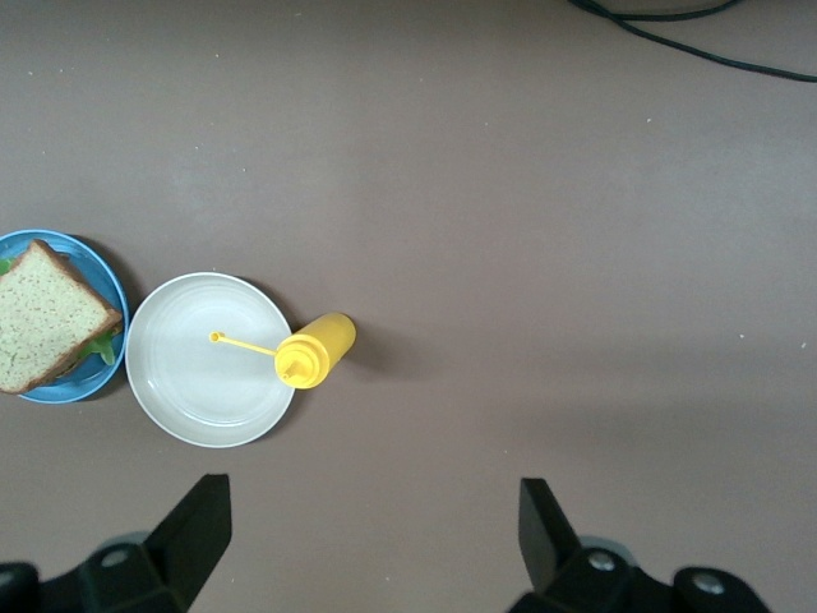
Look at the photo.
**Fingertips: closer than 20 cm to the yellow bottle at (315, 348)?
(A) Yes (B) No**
B

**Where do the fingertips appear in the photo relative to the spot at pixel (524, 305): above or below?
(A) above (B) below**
B

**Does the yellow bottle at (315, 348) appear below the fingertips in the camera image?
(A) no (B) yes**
A

